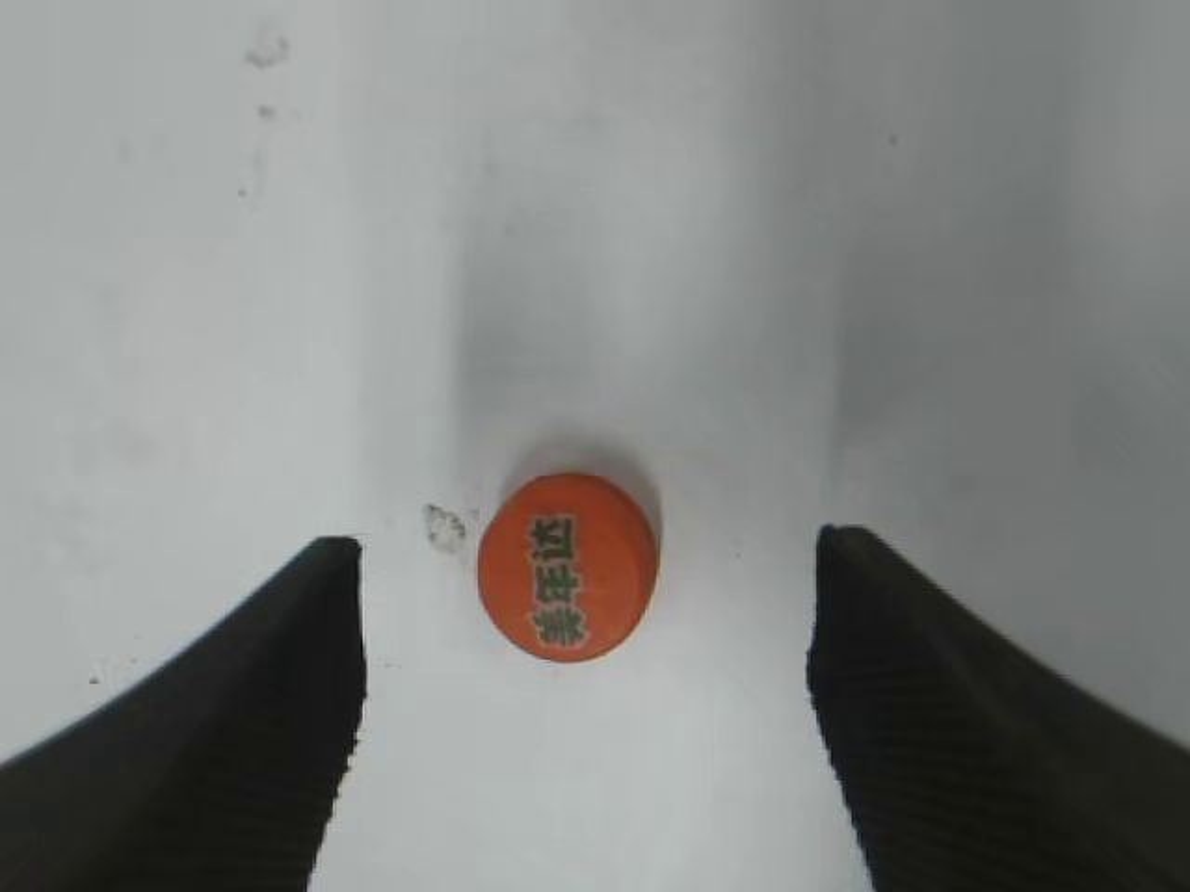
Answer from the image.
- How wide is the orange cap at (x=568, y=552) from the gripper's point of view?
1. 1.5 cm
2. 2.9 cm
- 2. 2.9 cm
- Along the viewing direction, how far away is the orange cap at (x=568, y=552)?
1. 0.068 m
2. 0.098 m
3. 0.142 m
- 3. 0.142 m
